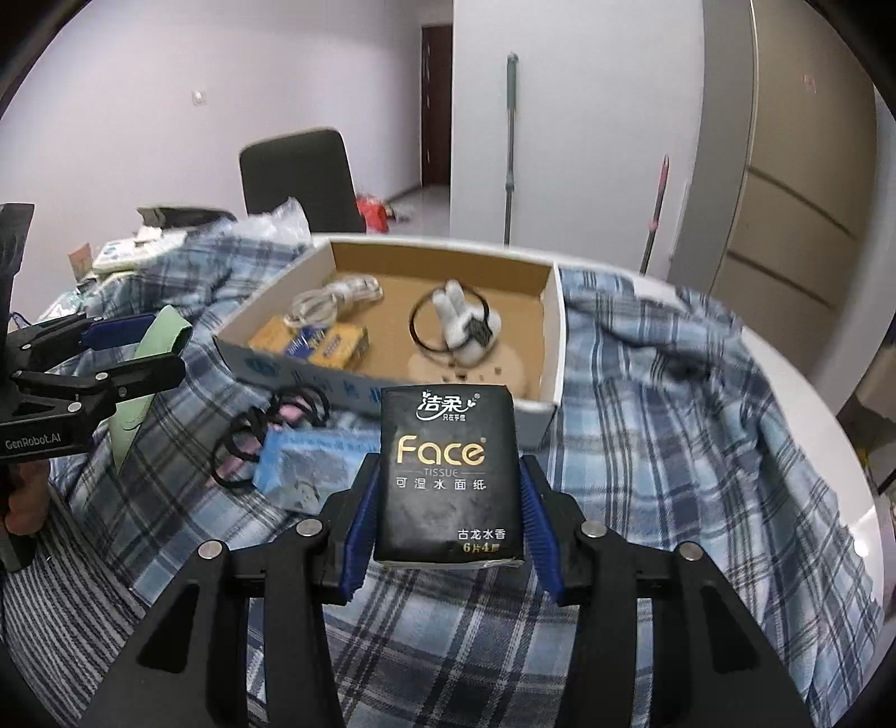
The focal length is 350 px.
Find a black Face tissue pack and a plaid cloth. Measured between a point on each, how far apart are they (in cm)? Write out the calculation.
Black Face tissue pack: at (449, 458), depth: about 11.0 cm
Plaid cloth: at (670, 443), depth: about 19.7 cm
Gap in the image plane: about 15.5 cm
Depth gap = 19.7 - 11.0 = 8.7 cm
Total distance = sqrt(gap in the image plane^2 + depth gap^2) = sqrt(15.5^2 + 8.7^2) = 17.8 cm
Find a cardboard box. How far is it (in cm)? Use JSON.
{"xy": [524, 292], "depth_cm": 32.6}
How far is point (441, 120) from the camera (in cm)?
316.6
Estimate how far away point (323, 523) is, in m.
0.077
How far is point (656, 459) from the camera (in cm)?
19.3
